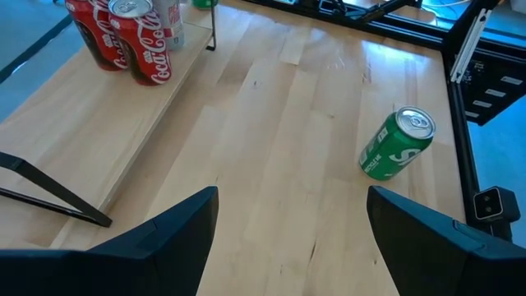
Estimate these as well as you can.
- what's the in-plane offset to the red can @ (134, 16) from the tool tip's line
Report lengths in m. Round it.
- 0.18m to the left, 0.10m up
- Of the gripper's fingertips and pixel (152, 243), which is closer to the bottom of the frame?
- pixel (152, 243)
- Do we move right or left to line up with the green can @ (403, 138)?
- right
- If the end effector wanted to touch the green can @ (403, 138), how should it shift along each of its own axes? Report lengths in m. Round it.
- 0.17m to the right, 0.05m down, 0.24m forward
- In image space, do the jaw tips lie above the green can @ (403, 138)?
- no
